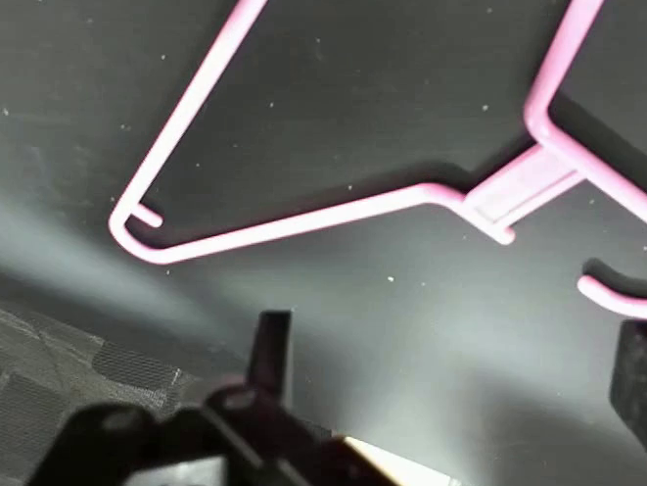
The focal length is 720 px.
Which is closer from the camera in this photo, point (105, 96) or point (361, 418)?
point (105, 96)

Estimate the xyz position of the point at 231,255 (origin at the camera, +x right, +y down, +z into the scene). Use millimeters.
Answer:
(-47, 6, 368)

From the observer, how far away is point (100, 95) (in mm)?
302

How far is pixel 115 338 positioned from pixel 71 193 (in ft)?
0.553

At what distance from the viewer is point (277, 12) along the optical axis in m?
0.236

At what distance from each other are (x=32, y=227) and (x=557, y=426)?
31.8cm

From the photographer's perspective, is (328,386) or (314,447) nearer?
(314,447)

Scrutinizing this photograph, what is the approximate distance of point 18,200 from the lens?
1.305 ft

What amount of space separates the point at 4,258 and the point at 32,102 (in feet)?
0.587

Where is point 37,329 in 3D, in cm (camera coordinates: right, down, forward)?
(-27.2, 8.3, 68.2)

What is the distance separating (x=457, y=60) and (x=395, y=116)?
0.113 ft

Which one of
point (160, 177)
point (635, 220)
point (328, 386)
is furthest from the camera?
point (328, 386)

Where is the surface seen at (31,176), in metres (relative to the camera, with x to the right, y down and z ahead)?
(-0.151, -0.034, 0.374)

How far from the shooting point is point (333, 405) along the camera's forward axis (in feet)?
1.548

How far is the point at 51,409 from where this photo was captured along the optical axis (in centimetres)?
66.5

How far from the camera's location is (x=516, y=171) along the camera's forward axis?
25.3 cm

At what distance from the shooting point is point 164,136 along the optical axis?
30.8cm

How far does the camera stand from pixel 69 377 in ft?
2.205

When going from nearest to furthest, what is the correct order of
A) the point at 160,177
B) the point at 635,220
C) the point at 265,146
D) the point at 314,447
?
1. the point at 314,447
2. the point at 635,220
3. the point at 265,146
4. the point at 160,177

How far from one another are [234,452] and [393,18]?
6.19 inches

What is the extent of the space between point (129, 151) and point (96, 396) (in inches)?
16.18

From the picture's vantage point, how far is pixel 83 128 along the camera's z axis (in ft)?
1.062
